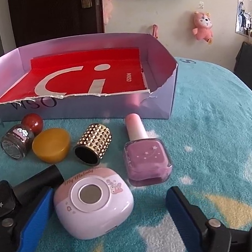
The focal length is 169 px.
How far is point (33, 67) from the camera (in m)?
0.339
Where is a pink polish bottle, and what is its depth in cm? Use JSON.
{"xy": [145, 156], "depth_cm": 12.4}
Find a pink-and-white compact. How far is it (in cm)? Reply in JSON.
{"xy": [93, 202], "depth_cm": 9.5}
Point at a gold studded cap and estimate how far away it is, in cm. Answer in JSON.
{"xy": [94, 143], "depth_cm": 13.3}
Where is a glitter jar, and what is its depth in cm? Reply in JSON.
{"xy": [18, 142], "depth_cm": 14.1}
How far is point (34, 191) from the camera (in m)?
0.114
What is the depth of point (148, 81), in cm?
25.5
